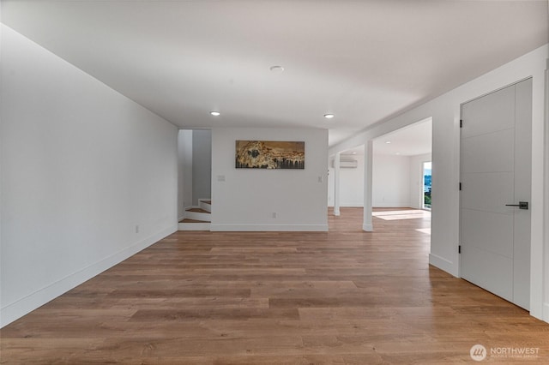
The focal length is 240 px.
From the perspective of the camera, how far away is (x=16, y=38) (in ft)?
6.74

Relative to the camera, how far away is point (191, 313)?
7.11ft

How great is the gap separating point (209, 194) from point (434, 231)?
19.2 ft

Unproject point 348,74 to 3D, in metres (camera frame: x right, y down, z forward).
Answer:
(0.85, -1.24, 2.74)

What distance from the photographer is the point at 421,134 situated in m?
6.46

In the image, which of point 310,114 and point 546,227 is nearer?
point 546,227

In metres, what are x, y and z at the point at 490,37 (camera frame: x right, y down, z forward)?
(1.81, -1.22, 2.01)

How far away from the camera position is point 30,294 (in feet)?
7.07

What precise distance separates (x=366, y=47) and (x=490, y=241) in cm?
253

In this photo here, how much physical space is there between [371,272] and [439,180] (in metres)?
1.69

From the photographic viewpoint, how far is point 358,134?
21.3ft

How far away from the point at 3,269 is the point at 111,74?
217 centimetres

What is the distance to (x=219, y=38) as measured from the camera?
81.0 inches

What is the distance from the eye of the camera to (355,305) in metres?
2.34

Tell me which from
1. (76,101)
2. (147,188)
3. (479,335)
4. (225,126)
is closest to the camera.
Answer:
(479,335)

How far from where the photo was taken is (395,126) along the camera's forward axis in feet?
15.2

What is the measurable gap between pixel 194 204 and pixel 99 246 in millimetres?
4242

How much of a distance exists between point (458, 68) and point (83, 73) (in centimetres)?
420

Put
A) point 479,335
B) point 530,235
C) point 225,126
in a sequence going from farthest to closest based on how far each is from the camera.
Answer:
1. point 225,126
2. point 530,235
3. point 479,335

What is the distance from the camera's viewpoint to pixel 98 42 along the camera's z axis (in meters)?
2.14

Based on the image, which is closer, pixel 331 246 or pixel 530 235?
pixel 530 235

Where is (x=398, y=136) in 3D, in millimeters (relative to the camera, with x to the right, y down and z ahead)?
(3440, -1274, 6656)
